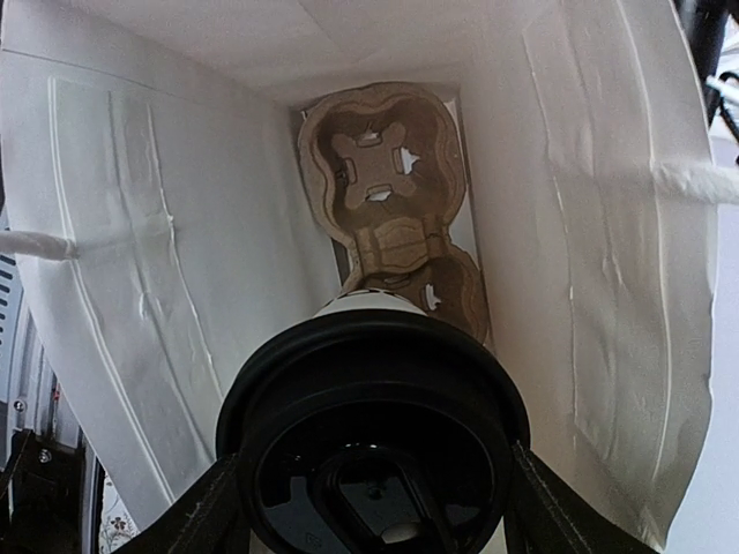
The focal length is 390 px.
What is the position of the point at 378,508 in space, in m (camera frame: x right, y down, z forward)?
(0.002, 0.056, 0.082)

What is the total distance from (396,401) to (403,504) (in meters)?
0.03

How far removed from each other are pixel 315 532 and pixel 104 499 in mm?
315

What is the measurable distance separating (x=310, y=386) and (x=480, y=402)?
3.8 centimetres

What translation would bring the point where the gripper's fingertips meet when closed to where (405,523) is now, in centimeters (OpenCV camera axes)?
(0.7, 0.8, -1.1)

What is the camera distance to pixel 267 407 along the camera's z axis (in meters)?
0.08

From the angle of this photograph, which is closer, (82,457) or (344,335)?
(344,335)

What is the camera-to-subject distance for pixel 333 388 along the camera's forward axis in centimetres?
7.7

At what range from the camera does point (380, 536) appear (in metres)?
0.08

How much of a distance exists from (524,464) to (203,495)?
72 mm

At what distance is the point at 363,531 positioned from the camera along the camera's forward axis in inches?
3.26

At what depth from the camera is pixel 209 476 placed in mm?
76

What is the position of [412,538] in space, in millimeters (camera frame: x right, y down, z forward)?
(10, 65, 82)

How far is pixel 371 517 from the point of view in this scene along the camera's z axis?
0.08m

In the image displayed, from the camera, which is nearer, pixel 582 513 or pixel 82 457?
pixel 582 513

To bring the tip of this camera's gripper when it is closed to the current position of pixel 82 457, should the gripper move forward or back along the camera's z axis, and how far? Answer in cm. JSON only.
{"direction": "forward", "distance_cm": 15.2}

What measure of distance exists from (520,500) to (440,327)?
0.153 ft

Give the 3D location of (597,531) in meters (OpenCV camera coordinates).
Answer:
(0.041, 0.047, 0.053)

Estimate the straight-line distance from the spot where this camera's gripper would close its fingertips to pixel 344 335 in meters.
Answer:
0.04

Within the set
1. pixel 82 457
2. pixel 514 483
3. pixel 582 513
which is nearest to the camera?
pixel 582 513

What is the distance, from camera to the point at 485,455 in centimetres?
8.1

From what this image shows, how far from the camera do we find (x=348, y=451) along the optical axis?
0.08 metres

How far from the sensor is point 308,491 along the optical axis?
0.08 metres

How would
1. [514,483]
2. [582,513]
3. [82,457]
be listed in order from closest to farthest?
1. [582,513]
2. [514,483]
3. [82,457]
